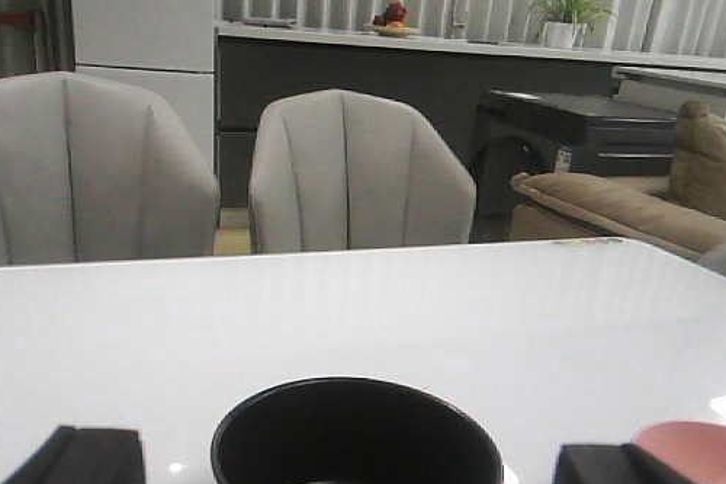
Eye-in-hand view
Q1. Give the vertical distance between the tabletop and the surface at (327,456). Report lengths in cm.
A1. 2.7 cm

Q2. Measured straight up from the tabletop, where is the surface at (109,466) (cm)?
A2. 26.7 cm

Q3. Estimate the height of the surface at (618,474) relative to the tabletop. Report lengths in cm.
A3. 27.1 cm

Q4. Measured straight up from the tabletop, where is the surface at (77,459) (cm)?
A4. 26.7 cm

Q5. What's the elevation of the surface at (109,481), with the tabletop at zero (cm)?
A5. 26.7 cm

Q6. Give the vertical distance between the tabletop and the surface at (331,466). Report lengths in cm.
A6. 1.8 cm

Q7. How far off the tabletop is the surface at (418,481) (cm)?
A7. 2.9 cm

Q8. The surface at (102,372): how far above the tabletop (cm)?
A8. 0.0 cm

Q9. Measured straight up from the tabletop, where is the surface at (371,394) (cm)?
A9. 8.4 cm

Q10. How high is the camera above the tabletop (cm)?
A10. 32.8 cm

